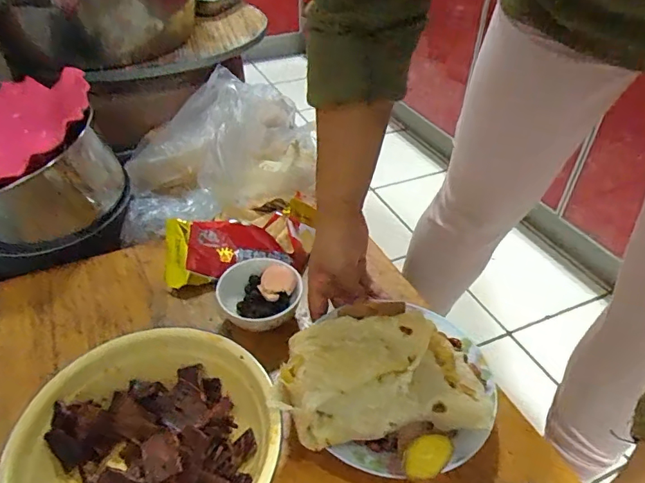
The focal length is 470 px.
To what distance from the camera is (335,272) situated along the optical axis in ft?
1.660

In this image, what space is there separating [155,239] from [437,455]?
1.608ft

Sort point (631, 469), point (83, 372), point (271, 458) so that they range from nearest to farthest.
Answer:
1. point (631, 469)
2. point (271, 458)
3. point (83, 372)

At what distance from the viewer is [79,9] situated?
2.656ft

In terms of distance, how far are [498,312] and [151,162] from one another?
90.7cm

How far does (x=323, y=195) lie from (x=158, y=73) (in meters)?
0.609

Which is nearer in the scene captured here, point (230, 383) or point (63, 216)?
point (230, 383)

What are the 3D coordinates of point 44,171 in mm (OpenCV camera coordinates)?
(-347, -87, 576)

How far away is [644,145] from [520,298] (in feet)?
1.446

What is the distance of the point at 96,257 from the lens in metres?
0.653

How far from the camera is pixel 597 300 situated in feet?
3.810

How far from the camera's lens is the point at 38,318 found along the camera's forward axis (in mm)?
558

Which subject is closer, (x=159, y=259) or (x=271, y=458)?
(x=271, y=458)

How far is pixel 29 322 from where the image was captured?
0.554 metres

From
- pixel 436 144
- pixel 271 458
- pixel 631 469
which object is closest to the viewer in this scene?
pixel 631 469

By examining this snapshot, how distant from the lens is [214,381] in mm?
491

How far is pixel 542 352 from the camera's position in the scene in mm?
1206

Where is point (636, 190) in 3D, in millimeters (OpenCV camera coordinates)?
(668, -109, 1028)

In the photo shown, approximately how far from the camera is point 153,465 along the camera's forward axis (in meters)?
0.382

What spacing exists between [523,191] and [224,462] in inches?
19.45

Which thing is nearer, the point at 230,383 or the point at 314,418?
the point at 314,418

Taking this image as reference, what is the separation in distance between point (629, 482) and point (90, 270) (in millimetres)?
617

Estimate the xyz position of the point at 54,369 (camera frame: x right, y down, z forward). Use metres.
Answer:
(-0.299, 0.143, 0.518)
